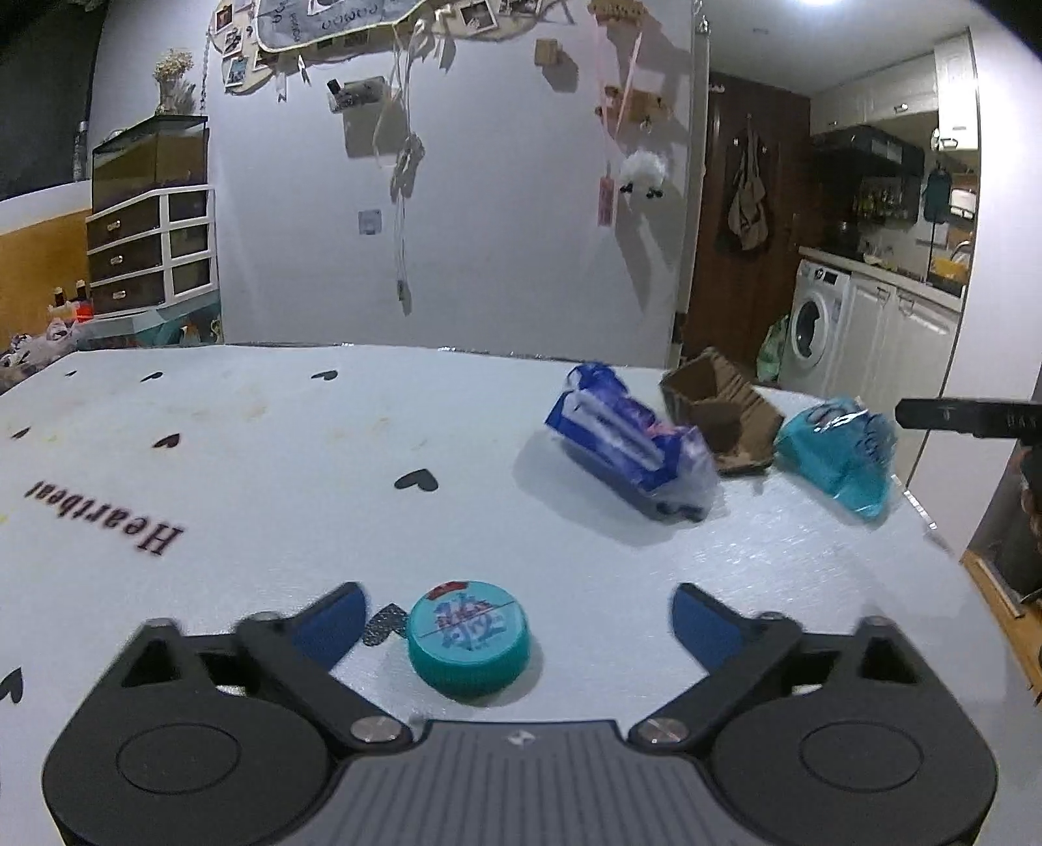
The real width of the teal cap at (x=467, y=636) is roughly 47 millimetres.
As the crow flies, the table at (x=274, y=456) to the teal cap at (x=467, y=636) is 219 millimetres.
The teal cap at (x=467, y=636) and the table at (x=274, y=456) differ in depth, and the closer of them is the teal cap.
